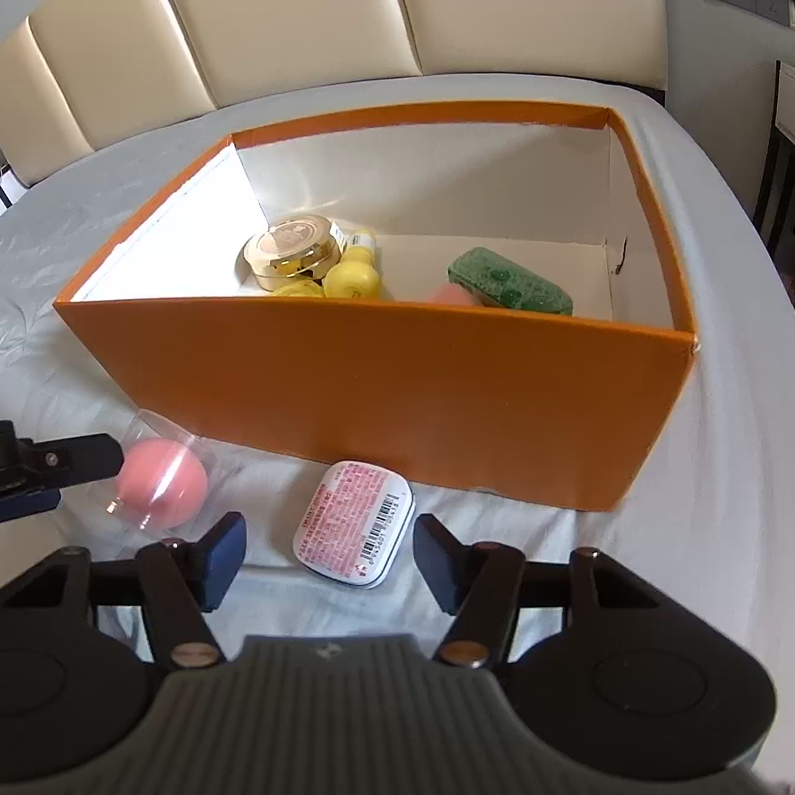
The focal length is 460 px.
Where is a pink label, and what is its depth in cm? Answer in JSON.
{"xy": [354, 524], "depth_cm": 20.7}
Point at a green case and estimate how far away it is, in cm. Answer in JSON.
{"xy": [508, 282], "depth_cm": 23.0}
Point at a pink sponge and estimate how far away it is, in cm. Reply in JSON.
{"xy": [452, 292], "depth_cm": 22.8}
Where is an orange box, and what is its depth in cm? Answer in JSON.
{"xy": [399, 392], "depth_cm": 16.9}
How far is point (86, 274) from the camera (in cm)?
23.6
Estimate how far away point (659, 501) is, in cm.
18.2
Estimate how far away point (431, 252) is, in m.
0.33
